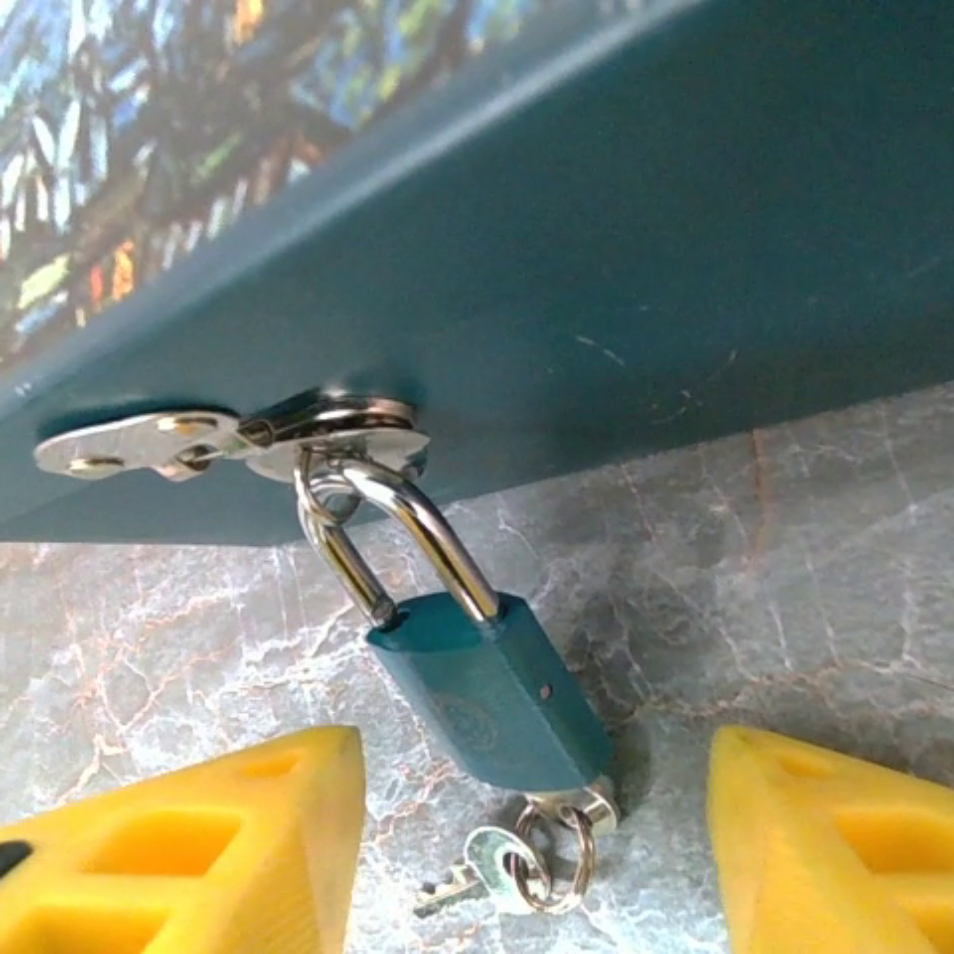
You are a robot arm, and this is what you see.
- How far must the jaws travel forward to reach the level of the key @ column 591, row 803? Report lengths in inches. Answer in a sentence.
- In the gripper's forward direction, the gap from the tips to the key @ column 591, row 803 measures 0.3in.
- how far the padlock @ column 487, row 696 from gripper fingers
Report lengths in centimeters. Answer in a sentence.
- Right now, the padlock @ column 487, row 696 is 1.0cm from the gripper tips.
